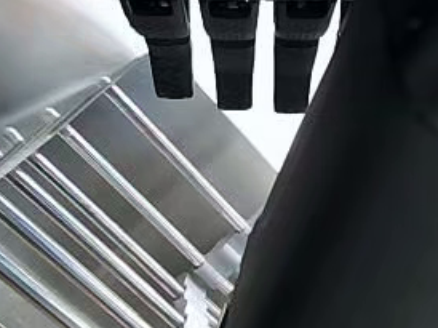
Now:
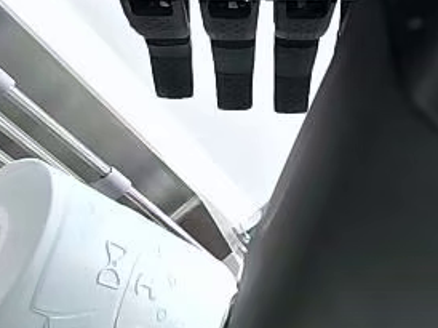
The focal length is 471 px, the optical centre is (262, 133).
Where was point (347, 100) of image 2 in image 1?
on the gripper
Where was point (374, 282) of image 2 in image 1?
on the gripper
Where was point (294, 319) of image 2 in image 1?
on the gripper
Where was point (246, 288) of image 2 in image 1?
on the gripper
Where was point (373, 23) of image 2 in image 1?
on the gripper
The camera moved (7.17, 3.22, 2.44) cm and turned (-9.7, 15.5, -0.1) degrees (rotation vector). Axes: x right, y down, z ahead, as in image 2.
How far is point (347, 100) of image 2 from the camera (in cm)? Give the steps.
Match in image 1: it moves with the camera, so can't triangulate
Depth by eye ≈ 5.2 cm
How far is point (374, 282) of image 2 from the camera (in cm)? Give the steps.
Match in image 1: it moves with the camera, so can't triangulate
Depth by eye ≈ 5.5 cm
